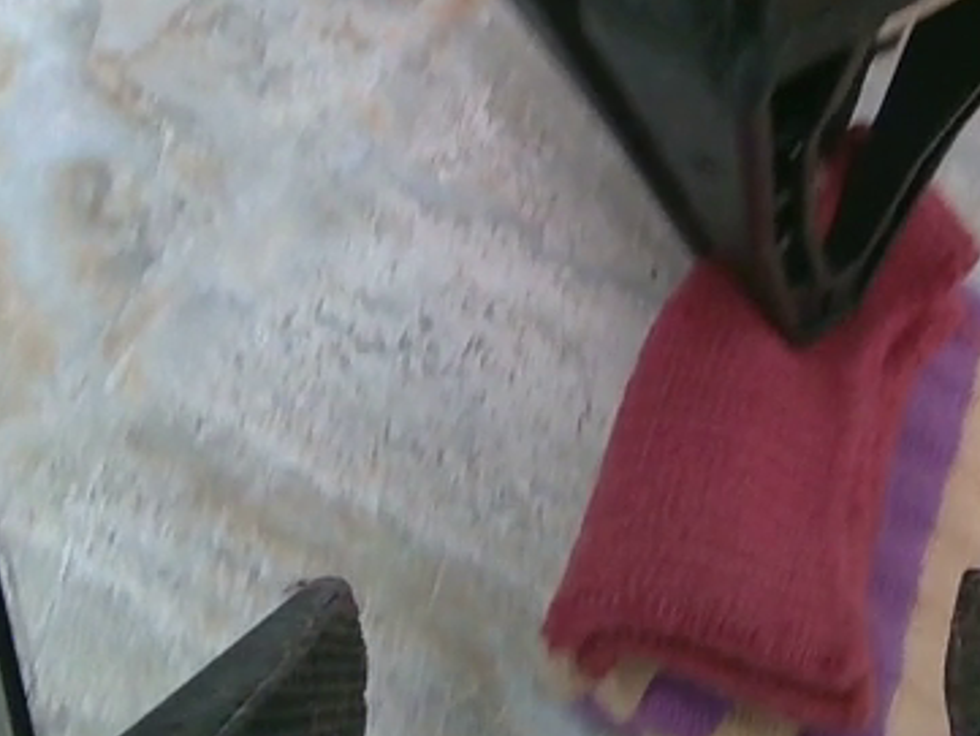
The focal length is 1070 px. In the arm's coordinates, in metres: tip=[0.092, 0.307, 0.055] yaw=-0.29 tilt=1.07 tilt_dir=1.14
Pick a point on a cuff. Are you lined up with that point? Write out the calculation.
Cuff: at (747, 503)
Going straight down, the gripper lands at: (557, 730)
Offset right in the picture ≈ 0.018 m
Offset up in the picture ≈ 0.023 m
Picture right, in the arm's axes = (cos(yaw), sin(yaw)) = (cos(-0.29), sin(-0.29)) = (0.958, -0.286)
Picture up, in the arm's axes = (-sin(yaw), cos(yaw)) = (0.286, 0.958)
Move = offset right · picture right + offset up · picture up = 0.018 · (0.958, -0.286) + 0.023 · (0.286, 0.958) = (0.024, 0.017) m
Target = tip + move = (0.092, 0.307) + (0.024, 0.017) = (0.116, 0.324) m
Length of the move = √(0.024² + 0.017²) = 0.029 m
Lined up (within 0.02 m)? 0.029 ≥ 0.02, so no
